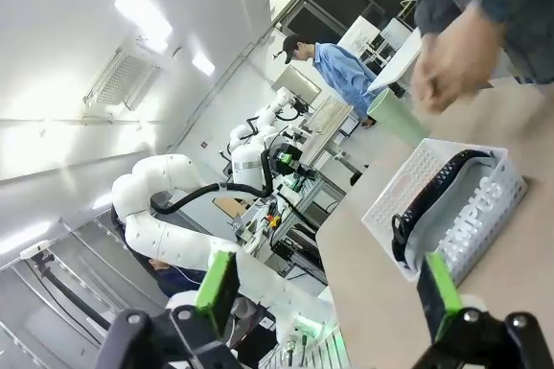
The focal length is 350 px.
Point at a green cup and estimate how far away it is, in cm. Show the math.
Position in the image: (388, 110)
Edge pixels: (389, 130), (407, 109)
Span in pixels = √((407 - 389)² + (130 - 109)²) = 28 px
Actual span ≈ 7.3 cm
Depth = focal length · actual span / span in pixels = 350 · 7.3 / 28 = 91.2 cm
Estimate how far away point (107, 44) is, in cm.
219.7
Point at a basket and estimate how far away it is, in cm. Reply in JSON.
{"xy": [472, 223], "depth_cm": 40.9}
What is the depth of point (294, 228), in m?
2.404
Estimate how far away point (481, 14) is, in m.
0.383
